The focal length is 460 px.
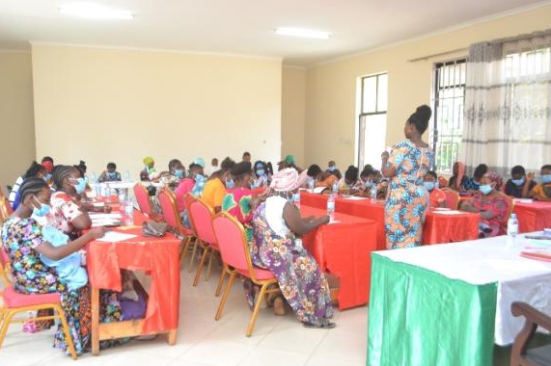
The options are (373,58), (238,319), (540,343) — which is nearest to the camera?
(540,343)

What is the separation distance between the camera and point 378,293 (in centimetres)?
253

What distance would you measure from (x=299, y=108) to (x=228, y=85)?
2.59 m

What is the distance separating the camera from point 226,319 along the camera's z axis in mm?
3597

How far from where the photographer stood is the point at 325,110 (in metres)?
11.5

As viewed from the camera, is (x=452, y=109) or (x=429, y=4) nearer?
(x=429, y=4)

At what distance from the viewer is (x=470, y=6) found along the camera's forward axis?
6.55 meters

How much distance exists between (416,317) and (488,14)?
633 cm

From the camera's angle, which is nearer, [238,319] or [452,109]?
[238,319]

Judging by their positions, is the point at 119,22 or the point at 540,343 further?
the point at 119,22

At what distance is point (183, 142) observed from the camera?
1025 cm

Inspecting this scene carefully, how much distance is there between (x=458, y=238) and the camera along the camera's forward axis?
13.4 ft

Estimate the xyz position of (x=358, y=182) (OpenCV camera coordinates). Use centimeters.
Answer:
(109, -1, 599)

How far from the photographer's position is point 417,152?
369cm

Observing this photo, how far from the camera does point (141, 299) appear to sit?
320 centimetres

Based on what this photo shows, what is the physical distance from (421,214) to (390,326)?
1545 millimetres

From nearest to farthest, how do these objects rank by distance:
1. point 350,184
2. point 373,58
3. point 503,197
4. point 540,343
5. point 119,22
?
1. point 540,343
2. point 503,197
3. point 350,184
4. point 119,22
5. point 373,58

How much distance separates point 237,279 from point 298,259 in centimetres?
153

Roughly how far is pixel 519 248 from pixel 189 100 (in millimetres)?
8533

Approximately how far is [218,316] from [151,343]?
0.62 m

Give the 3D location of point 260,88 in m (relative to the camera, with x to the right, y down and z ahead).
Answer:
(-0.37, -2.26, 10.77)

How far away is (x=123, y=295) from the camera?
3.24 m

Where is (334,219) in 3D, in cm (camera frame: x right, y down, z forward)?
(50, 31, 388)
